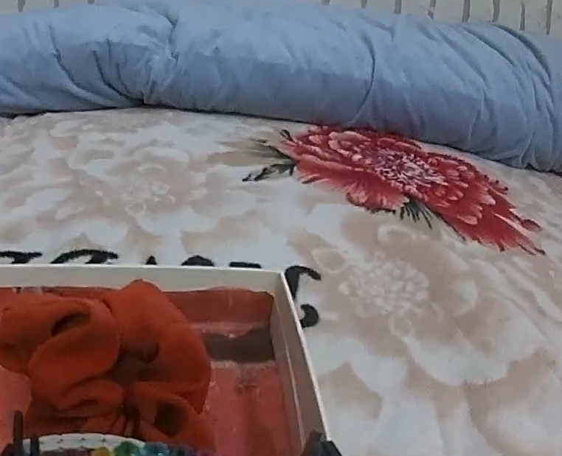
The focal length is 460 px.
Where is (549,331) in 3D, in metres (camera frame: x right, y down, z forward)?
(0.181, 0.054, 0.257)

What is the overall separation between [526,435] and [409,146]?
41.7 centimetres

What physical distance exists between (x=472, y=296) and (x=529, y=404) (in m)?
0.083

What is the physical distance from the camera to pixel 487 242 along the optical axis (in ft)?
1.141

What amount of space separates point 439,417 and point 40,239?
0.840 feet

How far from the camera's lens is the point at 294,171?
41.9 cm

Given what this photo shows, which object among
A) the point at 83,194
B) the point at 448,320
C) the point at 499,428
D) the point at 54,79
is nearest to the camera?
the point at 499,428

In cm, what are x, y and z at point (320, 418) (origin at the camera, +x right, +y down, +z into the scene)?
(1.5, 6.2, 14.3)

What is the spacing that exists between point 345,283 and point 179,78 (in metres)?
0.366

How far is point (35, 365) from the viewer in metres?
0.124

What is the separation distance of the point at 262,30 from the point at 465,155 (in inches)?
11.88

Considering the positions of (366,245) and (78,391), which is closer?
(78,391)

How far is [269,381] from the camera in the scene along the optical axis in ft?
0.628

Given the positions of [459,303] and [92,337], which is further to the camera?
[459,303]

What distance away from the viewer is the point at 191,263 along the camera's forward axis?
0.867 ft

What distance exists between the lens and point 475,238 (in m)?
0.350

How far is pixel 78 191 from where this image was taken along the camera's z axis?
331 mm

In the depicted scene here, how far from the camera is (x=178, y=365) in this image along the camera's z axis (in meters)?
0.153

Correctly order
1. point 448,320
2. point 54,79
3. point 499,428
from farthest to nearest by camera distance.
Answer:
point 54,79, point 448,320, point 499,428

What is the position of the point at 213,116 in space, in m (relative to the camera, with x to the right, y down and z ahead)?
(-0.076, -0.138, 0.542)

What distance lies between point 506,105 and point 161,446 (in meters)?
0.613

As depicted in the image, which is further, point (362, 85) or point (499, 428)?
point (362, 85)

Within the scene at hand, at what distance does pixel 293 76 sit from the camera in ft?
1.752
